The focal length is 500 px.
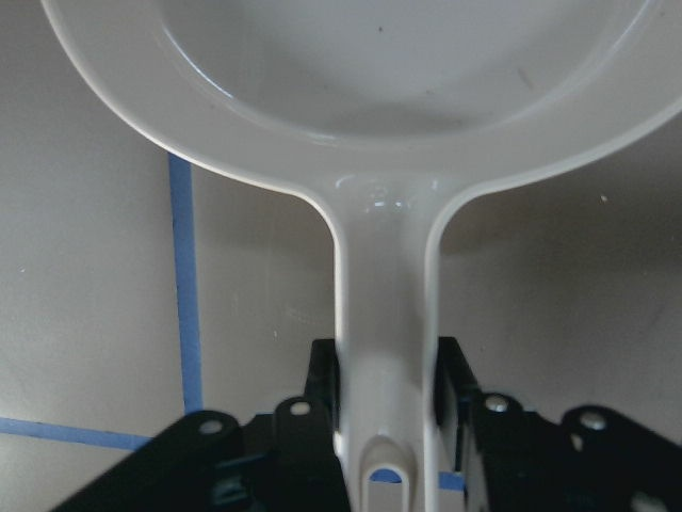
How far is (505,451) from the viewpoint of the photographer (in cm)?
8.6

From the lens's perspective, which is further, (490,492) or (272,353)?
(272,353)

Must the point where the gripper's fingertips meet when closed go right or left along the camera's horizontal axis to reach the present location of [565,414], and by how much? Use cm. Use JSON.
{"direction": "right", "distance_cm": 3.5}

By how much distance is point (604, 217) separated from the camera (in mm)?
202

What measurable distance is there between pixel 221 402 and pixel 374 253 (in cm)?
13.6

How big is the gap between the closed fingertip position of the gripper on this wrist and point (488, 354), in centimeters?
8.3

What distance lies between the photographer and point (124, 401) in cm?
25.1

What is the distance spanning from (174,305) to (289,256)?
0.061 m

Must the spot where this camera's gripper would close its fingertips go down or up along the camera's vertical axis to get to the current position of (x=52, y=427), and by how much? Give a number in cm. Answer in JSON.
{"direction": "down", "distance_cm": 5.2}

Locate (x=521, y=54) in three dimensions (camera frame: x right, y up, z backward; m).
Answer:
(0.064, 0.074, -0.184)

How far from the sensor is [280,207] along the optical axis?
0.214m

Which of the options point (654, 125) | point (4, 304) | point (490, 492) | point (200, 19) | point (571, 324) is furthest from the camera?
point (4, 304)

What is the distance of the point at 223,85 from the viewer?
0.191 metres

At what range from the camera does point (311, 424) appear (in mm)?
103

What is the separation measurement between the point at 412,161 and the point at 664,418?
170mm

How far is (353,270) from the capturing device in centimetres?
15.5

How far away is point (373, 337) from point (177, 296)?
11.6 cm

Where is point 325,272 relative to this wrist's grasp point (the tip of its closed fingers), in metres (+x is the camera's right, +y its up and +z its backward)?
(-0.022, 0.030, -0.062)

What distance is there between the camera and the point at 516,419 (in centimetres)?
10.4

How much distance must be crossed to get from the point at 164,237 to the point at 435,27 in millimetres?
143

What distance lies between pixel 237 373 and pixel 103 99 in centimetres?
13.8

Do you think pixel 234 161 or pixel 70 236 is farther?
pixel 70 236

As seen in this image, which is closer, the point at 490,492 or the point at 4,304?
the point at 490,492

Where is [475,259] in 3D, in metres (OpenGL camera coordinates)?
(0.054, -0.002, -0.213)

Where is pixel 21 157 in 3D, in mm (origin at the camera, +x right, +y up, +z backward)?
(-145, 43, -220)

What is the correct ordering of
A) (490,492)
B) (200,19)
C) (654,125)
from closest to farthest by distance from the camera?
(490,492) → (654,125) → (200,19)

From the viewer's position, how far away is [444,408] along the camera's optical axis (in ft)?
0.451
